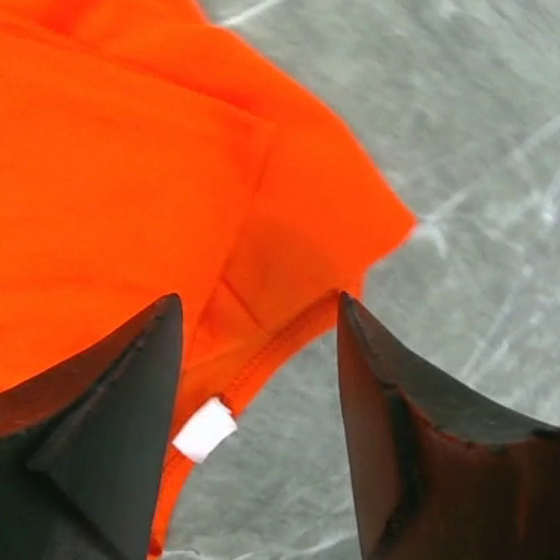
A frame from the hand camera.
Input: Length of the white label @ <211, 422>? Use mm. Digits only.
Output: 27
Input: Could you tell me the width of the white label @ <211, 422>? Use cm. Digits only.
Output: 1.7
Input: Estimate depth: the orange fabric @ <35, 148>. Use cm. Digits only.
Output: 19.0
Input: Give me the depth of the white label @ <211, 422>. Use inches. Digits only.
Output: 9.9
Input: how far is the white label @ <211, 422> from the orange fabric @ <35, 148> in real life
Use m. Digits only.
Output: 0.133
